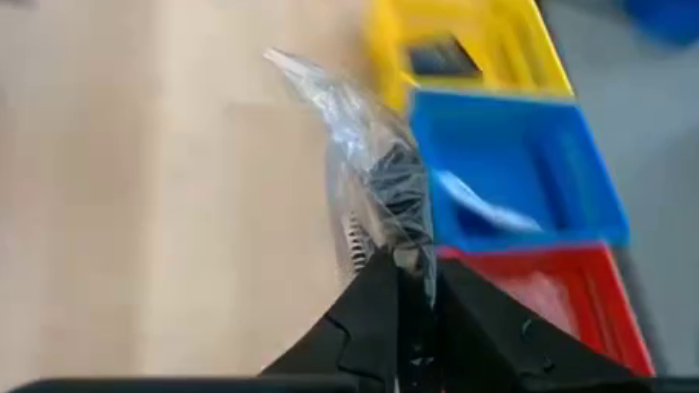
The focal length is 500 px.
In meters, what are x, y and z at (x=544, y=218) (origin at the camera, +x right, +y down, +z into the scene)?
(0.148, 0.017, 0.378)

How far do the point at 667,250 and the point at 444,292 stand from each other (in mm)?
1982

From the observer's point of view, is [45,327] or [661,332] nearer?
[45,327]

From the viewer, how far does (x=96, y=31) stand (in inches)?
12.07

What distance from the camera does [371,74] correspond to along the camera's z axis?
0.378 meters

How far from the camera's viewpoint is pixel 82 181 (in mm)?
269

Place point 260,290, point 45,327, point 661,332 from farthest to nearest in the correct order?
point 661,332, point 260,290, point 45,327

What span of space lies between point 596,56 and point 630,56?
22.1cm

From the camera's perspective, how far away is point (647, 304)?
5.145 feet

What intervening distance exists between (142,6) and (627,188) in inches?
72.30

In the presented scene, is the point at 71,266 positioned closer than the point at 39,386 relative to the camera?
No

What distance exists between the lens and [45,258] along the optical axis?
0.816 feet

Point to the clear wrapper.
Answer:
(390,224)

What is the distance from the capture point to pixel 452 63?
396mm

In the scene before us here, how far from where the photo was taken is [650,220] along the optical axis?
1752 mm

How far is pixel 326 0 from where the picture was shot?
391mm

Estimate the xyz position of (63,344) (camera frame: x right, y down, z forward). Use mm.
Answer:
(-134, 69, 237)

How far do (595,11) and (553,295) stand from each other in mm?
2208
